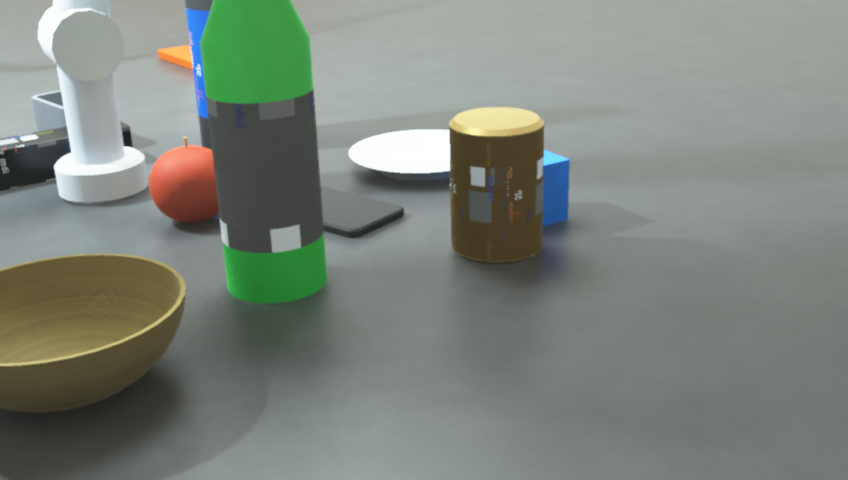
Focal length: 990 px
[request] how far away is the surface at (x=730, y=241) from the can near (x=496, y=184)
[centimetres]
[reply] About 20.9cm.
[request] How far apart, point to point, are the plate near (x=406, y=154) and the bowl near (x=80, y=321), in centimetres?
[reply] Roughly 45.6cm.
[request] How much greater is the camera distance to the surface at (x=730, y=241) than to the bowl near (x=80, y=321), in centimetres?
[reply] Depth difference is 13.7cm.
[request] Checking: how far is the can near (x=496, y=184) from my camera right now, in centimetres?
[reply] The depth is 75.3cm.
[request] What's the as-the-crow-flies distance from the surface at (x=577, y=458) to the surface at (x=235, y=259), in centimetres?
[reply] They're about 30.8cm apart.
